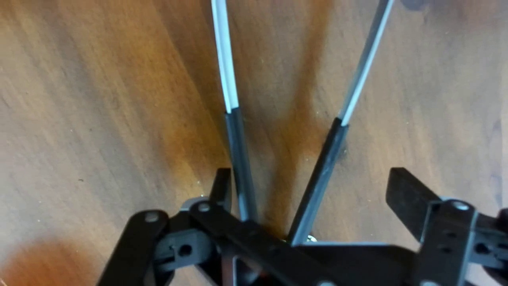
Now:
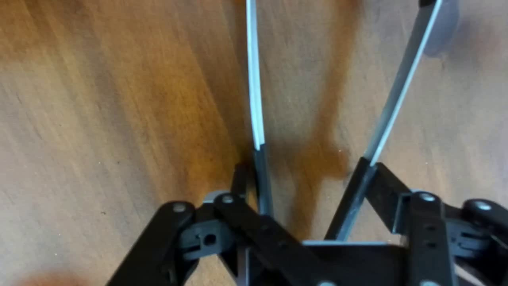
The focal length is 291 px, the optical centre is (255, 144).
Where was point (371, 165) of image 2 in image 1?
[343, 125]
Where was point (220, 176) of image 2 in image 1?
[195, 140]
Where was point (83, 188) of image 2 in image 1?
[58, 156]
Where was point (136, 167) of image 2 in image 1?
[109, 133]
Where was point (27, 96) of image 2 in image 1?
out of view
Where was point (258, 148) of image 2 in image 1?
[229, 111]
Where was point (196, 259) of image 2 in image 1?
on the gripper
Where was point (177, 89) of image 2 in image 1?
[143, 52]
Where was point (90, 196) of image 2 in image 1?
[66, 163]
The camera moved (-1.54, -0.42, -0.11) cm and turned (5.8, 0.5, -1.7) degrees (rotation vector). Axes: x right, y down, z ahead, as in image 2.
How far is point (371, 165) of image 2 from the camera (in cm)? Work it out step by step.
Same point in image 1: (343, 125)
Lens distortion: small
Corrected for the turn = (343, 125) rotated by (-5.8, -0.5, 1.7) degrees = (340, 157)
Parallax in x = 340 - 371 = -31 px
Pixels from centre = 340 - 255 = 85 px
Depth = (focal length · move right - pixels from centre · move ahead) / parallax = (291 · (-1.54) - 85 · (-0.11)) / (-31) = (-448.14 - (-9.35)) / (-31) = -438.79 / (-31) = 14.2 cm
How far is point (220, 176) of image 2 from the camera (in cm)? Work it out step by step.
Same point in image 1: (195, 140)
Lens distortion: small
Corrected for the turn = (195, 140) rotated by (-5.8, -0.5, 1.7) degrees = (192, 168)
Parallax in x = 192 - 220 = -28 px
Pixels from centre = 192 - 255 = -63 px
Depth = (focal length · move right - pixels from centre · move ahead) / parallax = (291 · (-1.54) - (-63) · (-0.11)) / (-28) = (-448.14 - 6.93) / (-28) = -455.07 / (-28) = 16.3 cm
